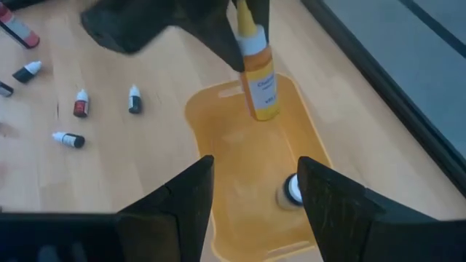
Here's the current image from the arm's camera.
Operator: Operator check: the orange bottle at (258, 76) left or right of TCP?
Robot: right
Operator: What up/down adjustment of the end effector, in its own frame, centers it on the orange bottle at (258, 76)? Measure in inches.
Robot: 1.1 in up
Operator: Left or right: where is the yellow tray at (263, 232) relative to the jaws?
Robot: right
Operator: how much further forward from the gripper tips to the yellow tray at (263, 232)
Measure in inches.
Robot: ~5.4 in
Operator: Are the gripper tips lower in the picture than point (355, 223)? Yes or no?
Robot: no
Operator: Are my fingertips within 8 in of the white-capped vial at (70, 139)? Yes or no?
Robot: no
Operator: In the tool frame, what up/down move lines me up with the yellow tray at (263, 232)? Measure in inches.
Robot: 6.7 in down
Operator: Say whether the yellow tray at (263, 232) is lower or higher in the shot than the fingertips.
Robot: lower
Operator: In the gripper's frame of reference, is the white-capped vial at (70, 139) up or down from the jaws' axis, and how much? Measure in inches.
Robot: 3.2 in down
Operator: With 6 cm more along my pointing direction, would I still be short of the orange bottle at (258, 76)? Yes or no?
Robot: yes
